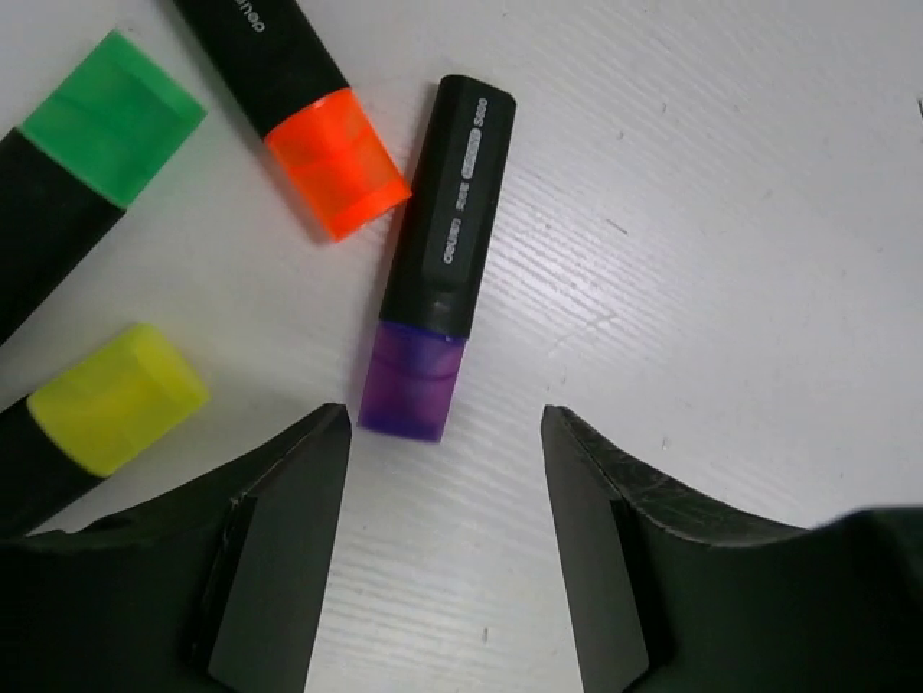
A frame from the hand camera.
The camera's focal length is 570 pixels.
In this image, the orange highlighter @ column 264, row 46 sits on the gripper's left.
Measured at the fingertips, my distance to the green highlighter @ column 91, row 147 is 10.5 centimeters.
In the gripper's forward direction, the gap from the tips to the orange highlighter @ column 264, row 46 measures 6.5 centimeters.
